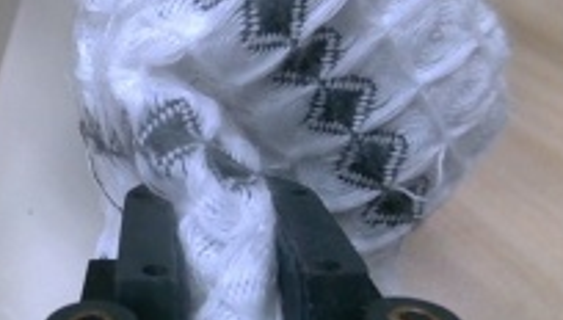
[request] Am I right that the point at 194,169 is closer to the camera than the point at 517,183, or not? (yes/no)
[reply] Yes.
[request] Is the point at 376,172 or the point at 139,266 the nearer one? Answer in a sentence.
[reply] Between the point at 376,172 and the point at 139,266, the one closer to the camera is the point at 139,266.
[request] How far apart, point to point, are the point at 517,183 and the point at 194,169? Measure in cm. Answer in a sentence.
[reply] Going straight from the point at 517,183 to the point at 194,169 covers 8.9 cm.
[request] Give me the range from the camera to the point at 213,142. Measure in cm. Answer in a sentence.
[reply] Seen from the camera, the point at 213,142 lies at a depth of 9.2 cm.
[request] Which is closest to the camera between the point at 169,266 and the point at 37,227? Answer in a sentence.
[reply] In the depth comparison of the point at 169,266 and the point at 37,227, the closer one is the point at 169,266.
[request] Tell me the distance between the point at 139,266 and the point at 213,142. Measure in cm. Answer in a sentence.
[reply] Going straight from the point at 139,266 to the point at 213,142 covers 2.4 cm.
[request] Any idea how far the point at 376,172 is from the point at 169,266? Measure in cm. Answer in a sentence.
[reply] The Euclidean distance from the point at 376,172 to the point at 169,266 measures 3.8 cm.
